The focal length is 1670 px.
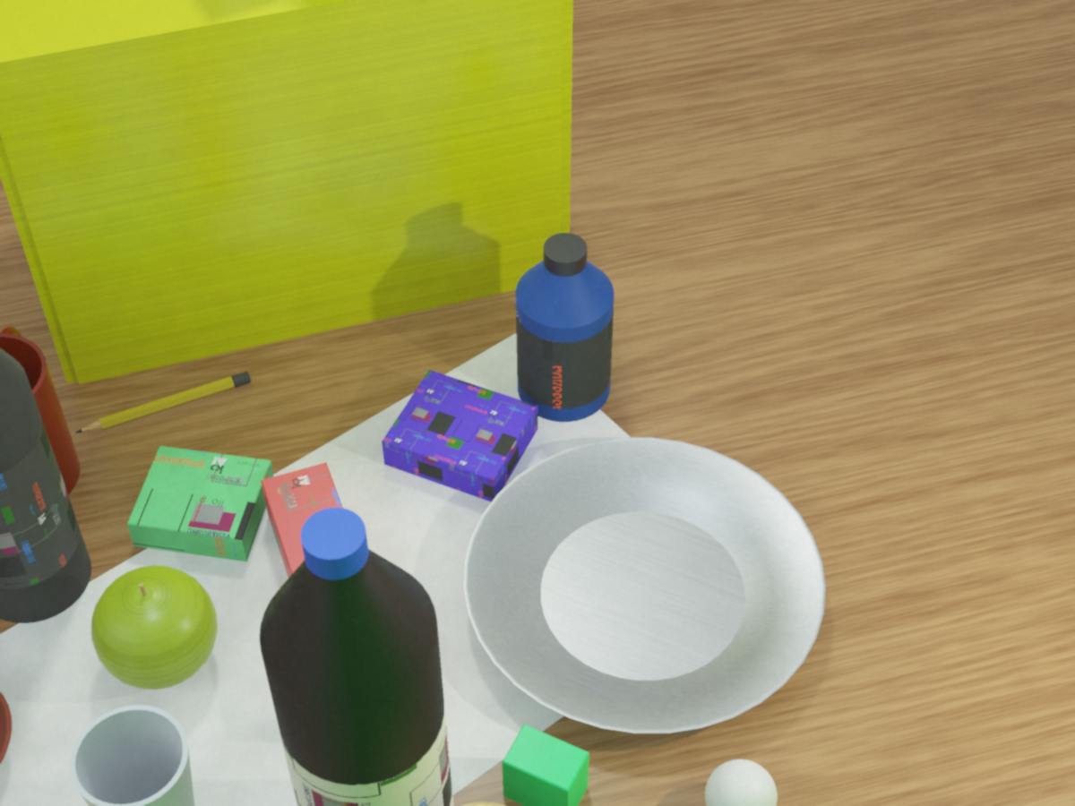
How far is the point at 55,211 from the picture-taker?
3.697 ft

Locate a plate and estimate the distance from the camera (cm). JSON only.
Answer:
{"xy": [644, 585], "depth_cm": 112.1}

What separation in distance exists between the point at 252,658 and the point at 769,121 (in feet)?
2.20

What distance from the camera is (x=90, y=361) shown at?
123.6 centimetres

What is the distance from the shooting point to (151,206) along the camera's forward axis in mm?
1148

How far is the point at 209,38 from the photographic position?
1.06 m

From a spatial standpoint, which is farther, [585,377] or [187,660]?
[585,377]

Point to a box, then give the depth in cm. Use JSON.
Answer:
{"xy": [201, 503], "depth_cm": 114.0}

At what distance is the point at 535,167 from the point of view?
122.5 centimetres

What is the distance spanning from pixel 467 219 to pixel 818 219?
308 mm

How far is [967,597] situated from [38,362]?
64.7 centimetres

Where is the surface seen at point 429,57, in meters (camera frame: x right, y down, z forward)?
(-0.073, -0.233, 1.125)

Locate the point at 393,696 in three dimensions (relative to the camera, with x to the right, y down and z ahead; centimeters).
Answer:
(-6.9, 14.1, 80.5)

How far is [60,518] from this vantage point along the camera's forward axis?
1.07 metres

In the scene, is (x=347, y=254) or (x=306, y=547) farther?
(x=347, y=254)

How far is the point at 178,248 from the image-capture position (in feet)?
3.88

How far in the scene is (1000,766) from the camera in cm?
103.5

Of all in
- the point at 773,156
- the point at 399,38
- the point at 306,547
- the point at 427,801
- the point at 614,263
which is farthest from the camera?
the point at 773,156

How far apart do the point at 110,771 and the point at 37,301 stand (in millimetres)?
467
